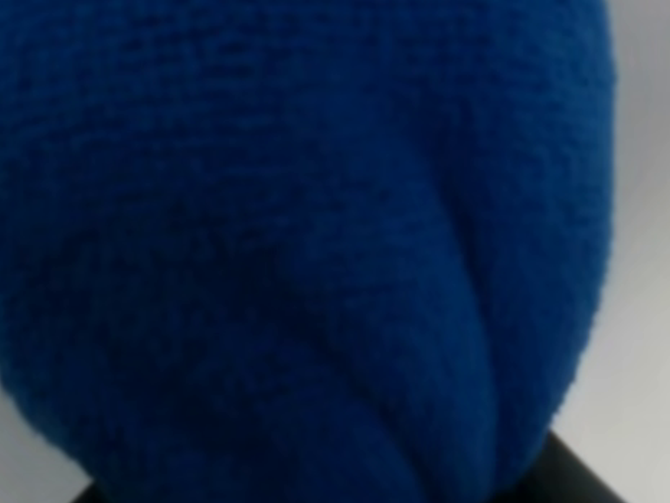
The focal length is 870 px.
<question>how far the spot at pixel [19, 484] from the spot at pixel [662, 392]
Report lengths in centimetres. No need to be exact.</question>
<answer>approx 12 centimeters</answer>
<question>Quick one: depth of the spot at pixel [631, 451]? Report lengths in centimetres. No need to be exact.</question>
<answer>About 17 centimeters.</answer>
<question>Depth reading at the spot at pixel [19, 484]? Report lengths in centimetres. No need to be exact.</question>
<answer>Depth: 16 centimeters.</answer>
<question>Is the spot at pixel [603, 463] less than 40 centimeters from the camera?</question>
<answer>Yes</answer>
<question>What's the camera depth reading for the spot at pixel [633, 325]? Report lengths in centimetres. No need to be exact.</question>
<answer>It's about 16 centimeters away.</answer>
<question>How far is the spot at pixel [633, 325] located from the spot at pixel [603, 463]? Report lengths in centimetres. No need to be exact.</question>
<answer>Estimated: 3 centimeters.</answer>
